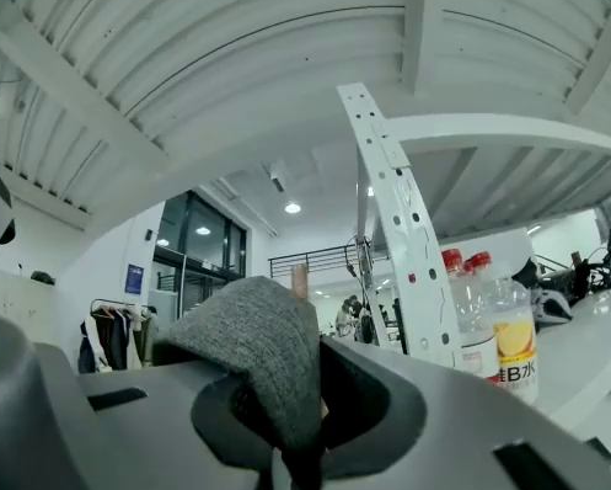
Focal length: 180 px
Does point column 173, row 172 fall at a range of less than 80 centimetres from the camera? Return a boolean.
False

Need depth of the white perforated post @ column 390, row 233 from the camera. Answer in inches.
6.8 inches.

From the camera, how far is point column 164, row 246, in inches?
120.3 inches.

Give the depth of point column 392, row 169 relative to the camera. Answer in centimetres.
19.4 centimetres.

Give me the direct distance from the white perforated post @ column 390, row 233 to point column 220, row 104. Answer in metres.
1.335 metres.

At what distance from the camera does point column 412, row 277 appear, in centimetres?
15.4 centimetres.

